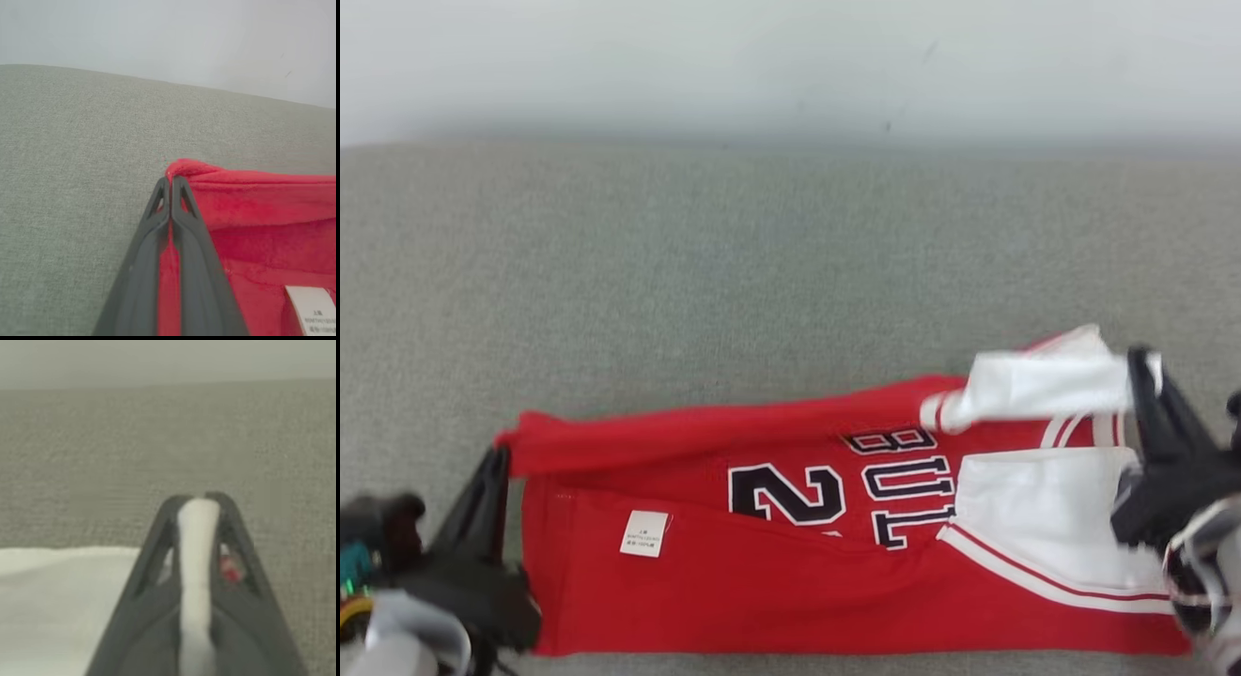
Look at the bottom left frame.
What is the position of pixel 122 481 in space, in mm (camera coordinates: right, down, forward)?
(-20, -13, 267)

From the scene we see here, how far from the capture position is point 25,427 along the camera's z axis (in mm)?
332

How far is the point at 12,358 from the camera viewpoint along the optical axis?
1.826ft

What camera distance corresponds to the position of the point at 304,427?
28.5cm

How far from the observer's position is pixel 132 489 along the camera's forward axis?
0.857 feet

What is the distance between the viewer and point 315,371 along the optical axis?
1.605 feet

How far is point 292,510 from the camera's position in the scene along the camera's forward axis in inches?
9.05

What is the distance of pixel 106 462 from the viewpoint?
285mm

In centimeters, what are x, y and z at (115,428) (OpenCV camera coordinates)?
(-2.9, -4.4, 31.7)

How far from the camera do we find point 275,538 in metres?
0.22

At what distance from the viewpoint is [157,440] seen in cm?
29.7

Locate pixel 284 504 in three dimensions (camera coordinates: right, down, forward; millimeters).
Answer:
(49, -2, 233)
